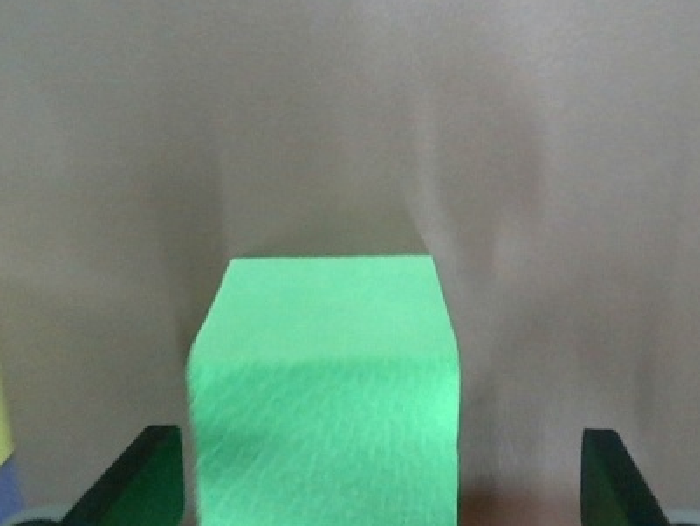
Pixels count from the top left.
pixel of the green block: <325, 423>
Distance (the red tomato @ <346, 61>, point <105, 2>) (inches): red tomato not visible
